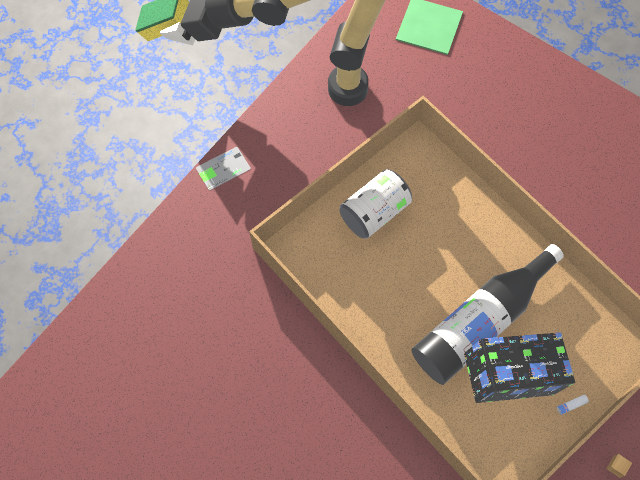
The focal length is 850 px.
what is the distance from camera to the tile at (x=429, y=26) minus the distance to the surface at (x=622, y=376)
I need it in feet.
1

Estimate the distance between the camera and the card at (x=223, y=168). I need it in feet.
5

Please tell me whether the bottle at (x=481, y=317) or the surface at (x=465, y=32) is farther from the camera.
surface at (x=465, y=32)

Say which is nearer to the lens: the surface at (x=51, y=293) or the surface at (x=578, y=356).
surface at (x=578, y=356)

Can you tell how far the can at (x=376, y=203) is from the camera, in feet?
5

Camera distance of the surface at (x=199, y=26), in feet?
5

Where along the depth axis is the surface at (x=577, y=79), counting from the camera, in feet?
5

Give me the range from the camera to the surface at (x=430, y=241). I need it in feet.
5

